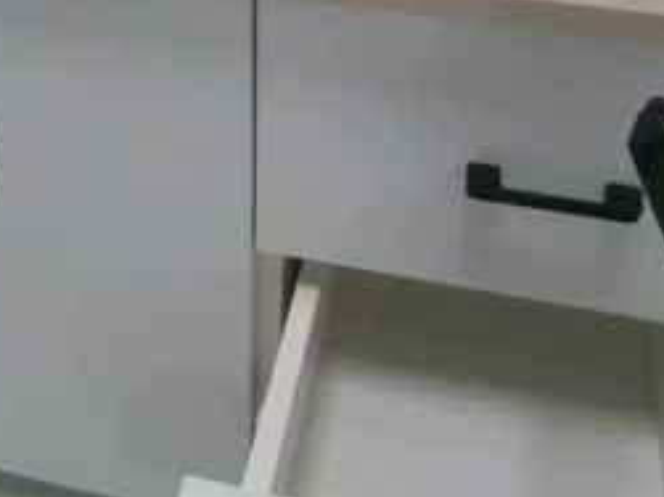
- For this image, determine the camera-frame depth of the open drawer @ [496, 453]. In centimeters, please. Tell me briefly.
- The depth is 73.8cm.
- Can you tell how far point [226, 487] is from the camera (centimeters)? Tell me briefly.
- I'd say 51.7cm.
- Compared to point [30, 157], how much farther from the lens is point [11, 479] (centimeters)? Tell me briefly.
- 41.4cm behind.
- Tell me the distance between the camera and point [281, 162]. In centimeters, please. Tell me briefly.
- Roughly 56.8cm.
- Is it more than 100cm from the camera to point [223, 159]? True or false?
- false
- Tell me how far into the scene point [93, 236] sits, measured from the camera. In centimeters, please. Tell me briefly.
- 64.5cm, roughly.
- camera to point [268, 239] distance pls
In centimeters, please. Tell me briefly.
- Depth: 61.9cm.
